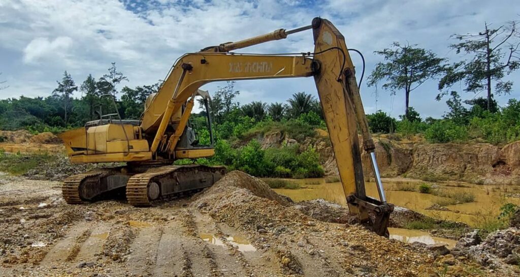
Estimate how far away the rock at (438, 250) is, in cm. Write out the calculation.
Opposite edges: (428, 250), (448, 248)
Real size ≈ 27.3 cm
Apparent size = √((448 − 428)² + (250 − 248)²) = 20 px
Focal length ≈ 450 px
Depth = focal length × real size ÷ apparent size = 450 × 27.3 ÷ 20 = 614.2 cm
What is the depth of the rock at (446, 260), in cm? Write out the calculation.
Opposite edges: (439, 261), (455, 261)
Real size ≈ 19.0 cm
Apparent size = 455 − 439 = 16 px
Depth = focal length × real size ÷ apparent size = 450 × 19.0 ÷ 16 = 534.4 cm
